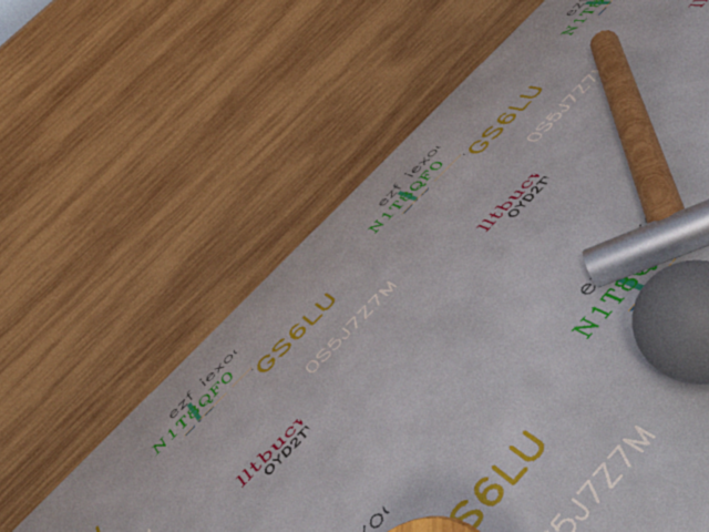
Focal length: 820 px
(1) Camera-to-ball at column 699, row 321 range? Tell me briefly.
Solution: 16.1 in from the camera.
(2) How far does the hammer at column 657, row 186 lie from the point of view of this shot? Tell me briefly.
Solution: 21.3 in, roughly.
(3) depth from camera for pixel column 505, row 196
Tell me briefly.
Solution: Roughly 26.6 in from the viewpoint.
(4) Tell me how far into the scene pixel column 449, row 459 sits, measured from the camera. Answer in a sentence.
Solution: I'd say 20.4 in.
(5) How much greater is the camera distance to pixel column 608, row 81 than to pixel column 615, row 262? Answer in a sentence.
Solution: It's 5.4 in farther away.
